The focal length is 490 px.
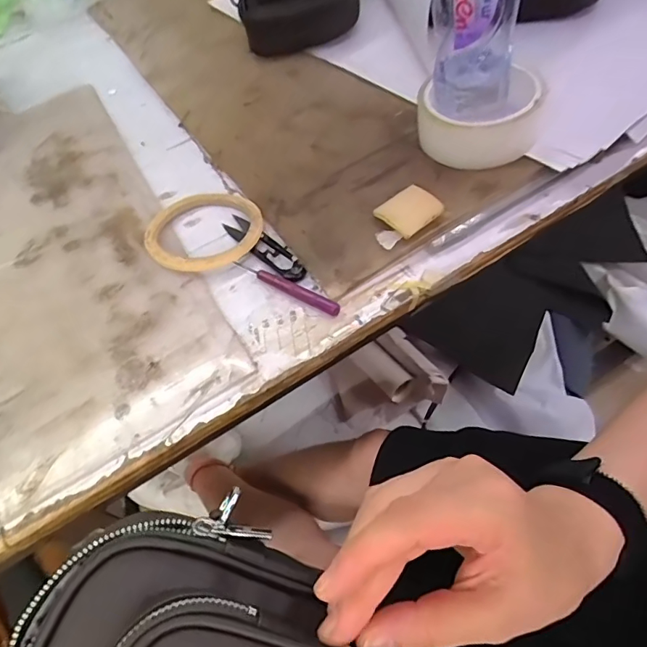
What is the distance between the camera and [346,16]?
51.8 cm

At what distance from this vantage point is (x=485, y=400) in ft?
2.78

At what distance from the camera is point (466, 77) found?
0.36 meters

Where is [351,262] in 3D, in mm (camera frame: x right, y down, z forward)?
(20, -44, 353)

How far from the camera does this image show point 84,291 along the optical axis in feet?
1.27

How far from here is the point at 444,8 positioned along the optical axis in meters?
0.33

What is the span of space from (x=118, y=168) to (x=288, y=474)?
0.47 meters

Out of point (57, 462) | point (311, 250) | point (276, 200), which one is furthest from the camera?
point (276, 200)

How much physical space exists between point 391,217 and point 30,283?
0.30m

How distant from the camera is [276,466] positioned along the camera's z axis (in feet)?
2.46

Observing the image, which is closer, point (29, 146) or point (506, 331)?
point (29, 146)

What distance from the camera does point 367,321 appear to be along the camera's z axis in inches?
13.10

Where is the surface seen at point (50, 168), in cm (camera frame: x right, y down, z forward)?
(-27.6, -15.6, 49.1)

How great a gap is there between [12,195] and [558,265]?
0.86m

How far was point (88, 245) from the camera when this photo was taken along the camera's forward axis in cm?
41.8

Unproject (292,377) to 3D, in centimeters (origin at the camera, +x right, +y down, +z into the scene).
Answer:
(-2.0, 3.6, 32.1)

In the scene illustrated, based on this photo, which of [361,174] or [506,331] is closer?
[361,174]

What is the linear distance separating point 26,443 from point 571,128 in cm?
61.3

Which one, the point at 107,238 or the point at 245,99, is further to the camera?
the point at 245,99

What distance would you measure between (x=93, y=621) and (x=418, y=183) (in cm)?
33.4

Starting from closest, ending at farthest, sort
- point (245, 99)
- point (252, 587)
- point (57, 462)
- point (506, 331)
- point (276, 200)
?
point (252, 587) < point (57, 462) < point (276, 200) < point (245, 99) < point (506, 331)

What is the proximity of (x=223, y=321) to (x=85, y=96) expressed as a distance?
41.6cm

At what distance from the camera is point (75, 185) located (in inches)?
18.36
